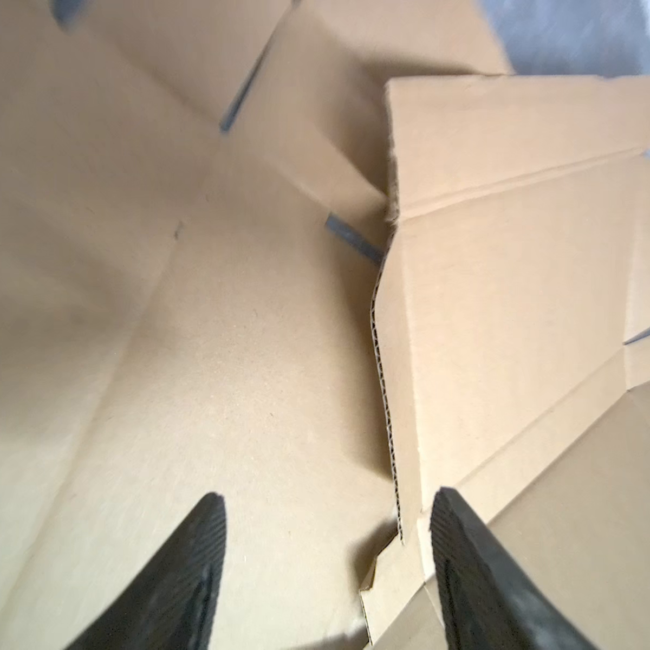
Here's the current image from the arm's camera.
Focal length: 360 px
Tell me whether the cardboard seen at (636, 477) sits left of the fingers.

Nope.

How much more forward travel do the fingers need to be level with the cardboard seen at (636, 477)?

16.3 cm.

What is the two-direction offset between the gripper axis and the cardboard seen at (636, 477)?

27.6 cm to the right; 18.5 cm down.

